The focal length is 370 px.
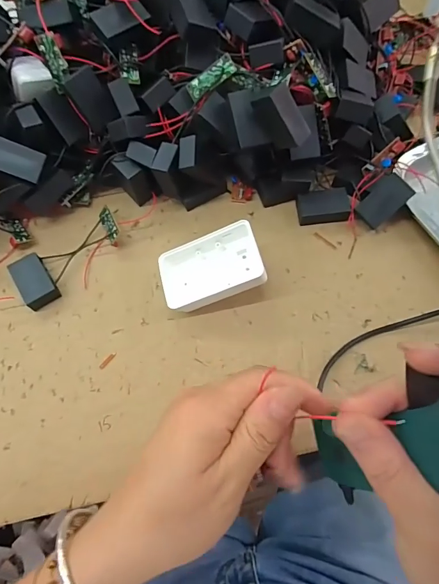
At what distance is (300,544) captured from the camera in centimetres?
43.7

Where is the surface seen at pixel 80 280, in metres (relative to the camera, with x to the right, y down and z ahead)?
(-0.133, -0.011, 0.357)

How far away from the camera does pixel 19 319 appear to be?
0.35 metres

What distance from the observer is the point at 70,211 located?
0.39m

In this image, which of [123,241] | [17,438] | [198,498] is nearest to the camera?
[198,498]

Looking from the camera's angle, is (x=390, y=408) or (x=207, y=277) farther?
(x=207, y=277)

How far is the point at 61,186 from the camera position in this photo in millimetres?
366

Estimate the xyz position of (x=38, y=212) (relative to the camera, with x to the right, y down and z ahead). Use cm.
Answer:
(-17.7, -7.8, 36.4)

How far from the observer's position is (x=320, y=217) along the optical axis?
0.36 meters

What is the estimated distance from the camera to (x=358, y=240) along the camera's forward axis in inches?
14.29

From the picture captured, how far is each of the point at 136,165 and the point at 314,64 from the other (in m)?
0.18

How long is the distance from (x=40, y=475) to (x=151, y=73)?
367mm

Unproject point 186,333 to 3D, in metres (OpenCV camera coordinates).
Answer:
(-0.030, 0.037, 0.336)

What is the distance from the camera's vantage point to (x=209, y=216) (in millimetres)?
383

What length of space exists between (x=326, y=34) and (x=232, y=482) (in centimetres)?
38.4

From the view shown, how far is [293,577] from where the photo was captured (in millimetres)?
378

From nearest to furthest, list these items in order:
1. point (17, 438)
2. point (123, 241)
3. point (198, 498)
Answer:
point (198, 498), point (17, 438), point (123, 241)

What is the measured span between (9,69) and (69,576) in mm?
388

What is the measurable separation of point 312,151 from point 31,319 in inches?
11.97

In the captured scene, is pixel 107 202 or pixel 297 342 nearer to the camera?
pixel 297 342

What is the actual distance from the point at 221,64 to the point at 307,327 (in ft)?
0.79

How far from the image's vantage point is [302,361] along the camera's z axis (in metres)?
0.32
